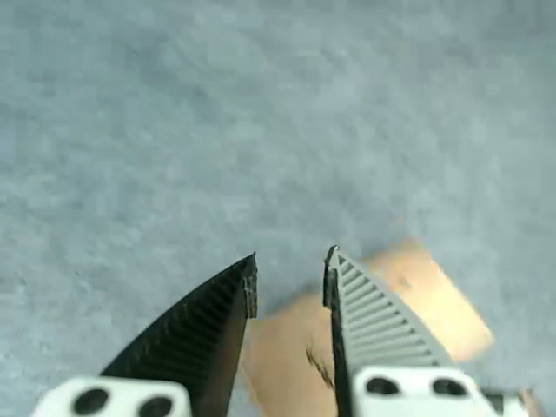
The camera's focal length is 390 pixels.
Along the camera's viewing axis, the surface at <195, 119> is 6.3 in out.
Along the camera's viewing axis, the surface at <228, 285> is 4.7 in out.
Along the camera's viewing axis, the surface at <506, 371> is 9.7 in out.
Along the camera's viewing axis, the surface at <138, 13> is 5.5 in out.
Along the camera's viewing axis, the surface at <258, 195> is 7.1 in out.
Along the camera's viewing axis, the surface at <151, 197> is 7.0 in out.
